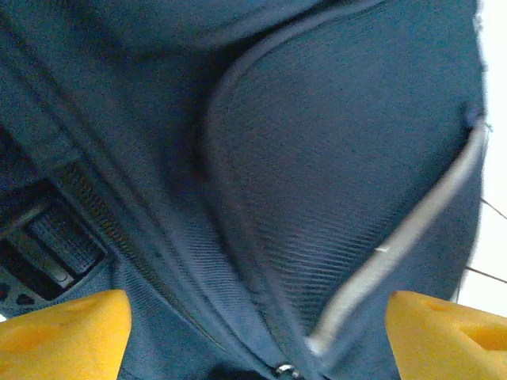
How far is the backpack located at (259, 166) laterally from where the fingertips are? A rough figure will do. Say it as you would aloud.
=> right by one millimetre
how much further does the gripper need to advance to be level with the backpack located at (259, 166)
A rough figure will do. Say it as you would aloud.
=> thirty-nine millimetres
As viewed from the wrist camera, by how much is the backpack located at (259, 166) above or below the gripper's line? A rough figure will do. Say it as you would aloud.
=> up by twenty-nine millimetres
